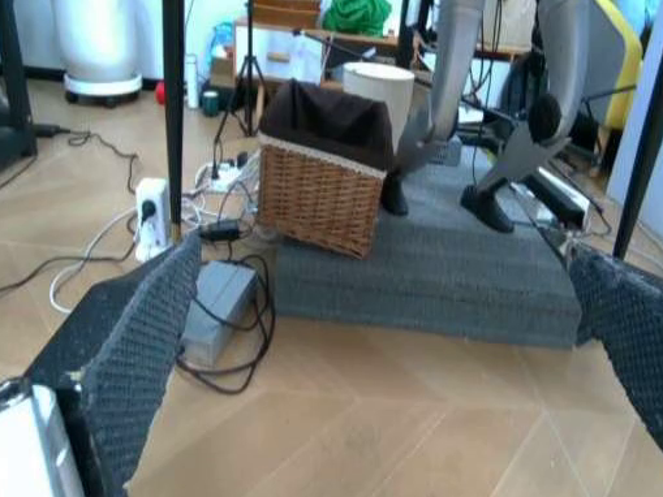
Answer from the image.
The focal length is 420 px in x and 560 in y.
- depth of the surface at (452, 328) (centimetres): 105
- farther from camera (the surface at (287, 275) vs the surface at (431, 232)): surface at (431, 232)
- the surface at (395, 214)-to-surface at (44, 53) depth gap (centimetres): 126
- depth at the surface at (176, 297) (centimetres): 11
